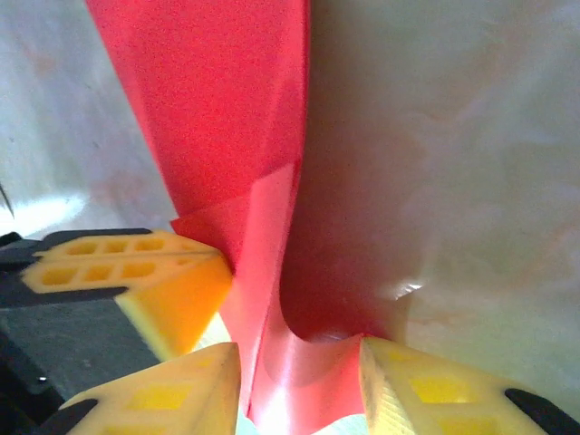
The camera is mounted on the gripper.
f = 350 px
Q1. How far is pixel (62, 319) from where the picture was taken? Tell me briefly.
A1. About 10cm.

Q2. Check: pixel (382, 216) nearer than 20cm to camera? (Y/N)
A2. Y

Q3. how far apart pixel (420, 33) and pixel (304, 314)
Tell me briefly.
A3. It's about 8cm.

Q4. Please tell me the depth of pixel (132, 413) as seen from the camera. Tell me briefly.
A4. Pixel (132, 413) sits about 6cm away.

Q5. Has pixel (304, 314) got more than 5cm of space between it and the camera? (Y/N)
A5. Y

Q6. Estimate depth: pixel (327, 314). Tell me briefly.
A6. Its depth is about 11cm.

